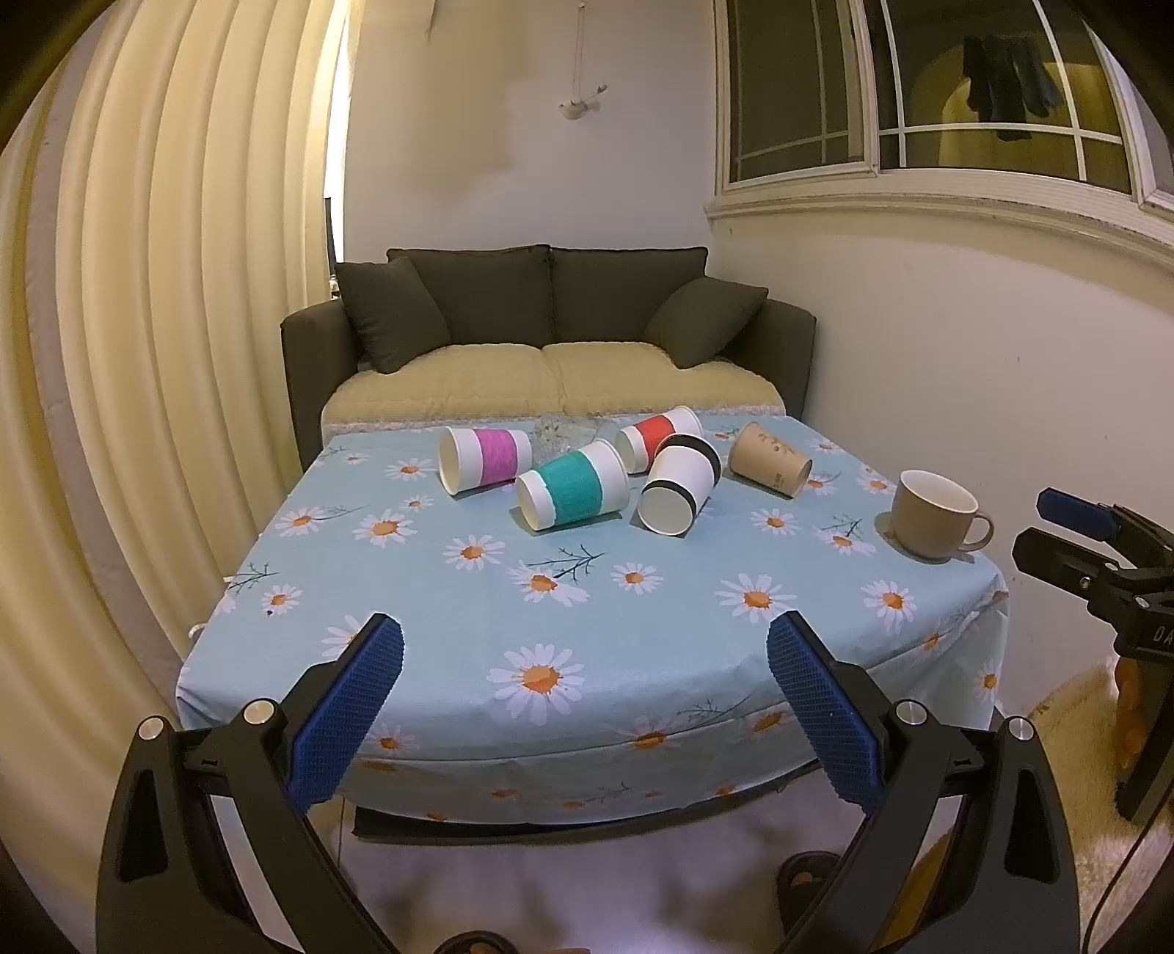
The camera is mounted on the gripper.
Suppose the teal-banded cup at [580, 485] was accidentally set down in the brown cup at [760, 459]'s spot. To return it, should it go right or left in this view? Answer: left
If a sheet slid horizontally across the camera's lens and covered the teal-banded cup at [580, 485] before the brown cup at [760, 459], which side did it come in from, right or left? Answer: left
